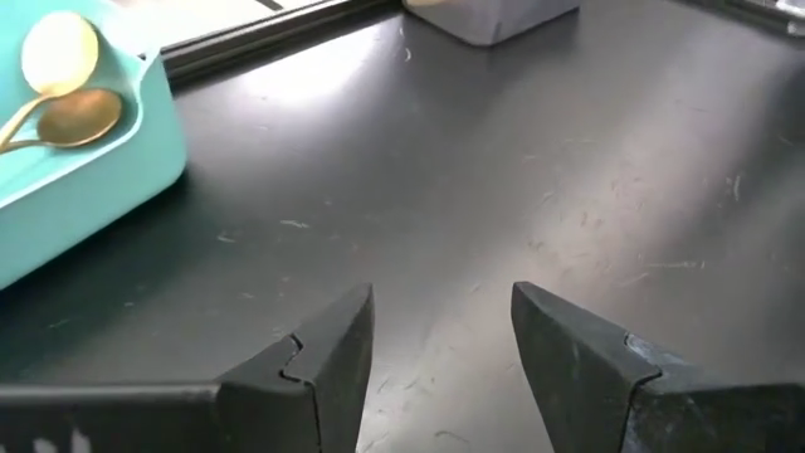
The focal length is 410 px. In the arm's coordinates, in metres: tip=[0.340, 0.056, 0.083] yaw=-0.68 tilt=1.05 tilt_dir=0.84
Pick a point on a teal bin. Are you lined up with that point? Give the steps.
Teal bin: pixel (71, 189)
Where the gripper would land if lowered straight down: (415, 407)
Gap right in the picture ≈ -0.169 m
Gap up in the picture ≈ 0.085 m
Picture right, in the arm's axes = (cos(yaw), sin(yaw)) = (cos(-0.68), sin(-0.68)) = (0.778, -0.629)
Picture up, in the arm's axes = (-sin(yaw), cos(yaw)) = (0.629, 0.778)
Move = gap right × picture right + gap up × picture up = -0.169 × (0.778, -0.629) + 0.085 × (0.629, 0.778) = (-0.078, 0.172) m
Goal = tip + move = (0.340, 0.056) + (-0.078, 0.172) = (0.262, 0.228) m
Distance to move = √((-0.078)² + 0.172²) = 0.189 m
Lined up (within 0.02 m)? 0.189 ≥ 0.02, so no
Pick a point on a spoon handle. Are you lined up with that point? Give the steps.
Spoon handle: pixel (13, 126)
Where the gripper would land if lowered straight down: (415, 407)
Gap right in the picture ≈ -0.231 m
Gap up in the picture ≈ 0.139 m
Picture right, in the arm's axes = (cos(yaw), sin(yaw)) = (cos(-0.68), sin(-0.68)) = (0.778, -0.629)
Picture up, in the arm's axes = (-sin(yaw), cos(yaw)) = (0.629, 0.778)
Move = gap right × picture right + gap up × picture up = -0.231 × (0.778, -0.629) + 0.139 × (0.629, 0.778) = (-0.092, 0.253) m
Goal = tip + move = (0.340, 0.056) + (-0.092, 0.253) = (0.248, 0.309) m
Distance to move = √((-0.092)² + 0.253²) = 0.269 m
Lined up (within 0.02 m)? 0.269 ≥ 0.02, so no
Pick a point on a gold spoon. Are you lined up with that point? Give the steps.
Gold spoon: pixel (79, 117)
Where the gripper would land if lowered straight down: (415, 407)
Gap right in the picture ≈ -0.210 m
Gap up in the picture ≈ 0.162 m
Picture right, in the arm's axes = (cos(yaw), sin(yaw)) = (cos(-0.68), sin(-0.68)) = (0.778, -0.629)
Picture up, in the arm's axes = (-sin(yaw), cos(yaw)) = (0.629, 0.778)
Move = gap right × picture right + gap up × picture up = -0.210 × (0.778, -0.629) + 0.162 × (0.629, 0.778) = (-0.061, 0.258) m
Goal = tip + move = (0.340, 0.056) + (-0.061, 0.258) = (0.279, 0.314) m
Distance to move = √((-0.061)² + 0.258²) = 0.265 m
Lined up (within 0.02 m)? 0.265 ≥ 0.02, so no
